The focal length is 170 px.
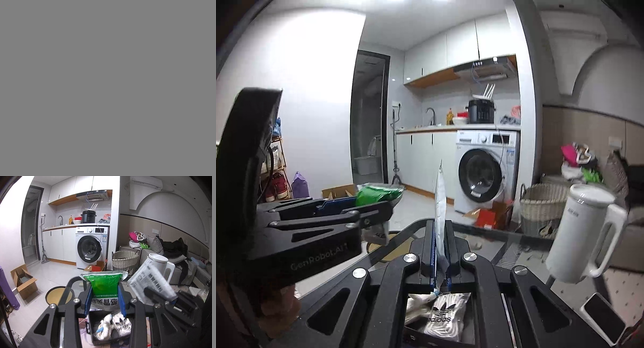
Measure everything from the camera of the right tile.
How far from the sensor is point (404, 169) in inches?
94.56

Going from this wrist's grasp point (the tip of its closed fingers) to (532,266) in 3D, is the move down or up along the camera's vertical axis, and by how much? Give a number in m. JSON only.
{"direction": "down", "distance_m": 0.193}

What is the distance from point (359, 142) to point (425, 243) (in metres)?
2.415

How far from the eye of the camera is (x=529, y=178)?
3.909 feet

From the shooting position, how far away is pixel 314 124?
42.00 inches

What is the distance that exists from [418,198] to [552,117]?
190.5 cm

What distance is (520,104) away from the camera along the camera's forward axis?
1.559 metres

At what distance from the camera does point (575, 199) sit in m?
0.264

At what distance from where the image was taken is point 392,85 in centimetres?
215.4

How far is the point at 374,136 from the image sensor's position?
2.249 meters

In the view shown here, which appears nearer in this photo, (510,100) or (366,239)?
(366,239)

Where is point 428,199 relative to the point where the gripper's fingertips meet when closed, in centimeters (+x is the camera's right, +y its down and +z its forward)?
(-12.5, 14.6, 196.1)

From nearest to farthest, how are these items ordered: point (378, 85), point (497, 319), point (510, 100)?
point (497, 319) → point (510, 100) → point (378, 85)

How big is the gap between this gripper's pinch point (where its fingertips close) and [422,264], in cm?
5.3

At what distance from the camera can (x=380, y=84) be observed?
2073 millimetres

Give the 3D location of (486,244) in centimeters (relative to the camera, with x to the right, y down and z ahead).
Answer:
(16.4, 20.0, 51.6)

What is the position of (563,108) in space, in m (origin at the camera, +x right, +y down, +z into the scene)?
(1.334, -0.815, 1.219)

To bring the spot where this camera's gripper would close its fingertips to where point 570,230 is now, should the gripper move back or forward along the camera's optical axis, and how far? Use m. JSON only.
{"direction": "forward", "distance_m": 0.143}

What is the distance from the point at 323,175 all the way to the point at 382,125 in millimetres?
1335

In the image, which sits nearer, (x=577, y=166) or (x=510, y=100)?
(x=577, y=166)

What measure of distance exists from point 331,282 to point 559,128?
203.1 cm

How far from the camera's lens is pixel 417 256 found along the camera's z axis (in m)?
0.079

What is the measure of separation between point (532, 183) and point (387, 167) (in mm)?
1978

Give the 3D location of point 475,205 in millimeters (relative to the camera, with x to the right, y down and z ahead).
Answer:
(350, 195, 1530)

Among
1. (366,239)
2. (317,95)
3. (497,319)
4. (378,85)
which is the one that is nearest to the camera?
(497,319)

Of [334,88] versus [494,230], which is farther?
[334,88]

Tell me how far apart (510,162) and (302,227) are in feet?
4.462
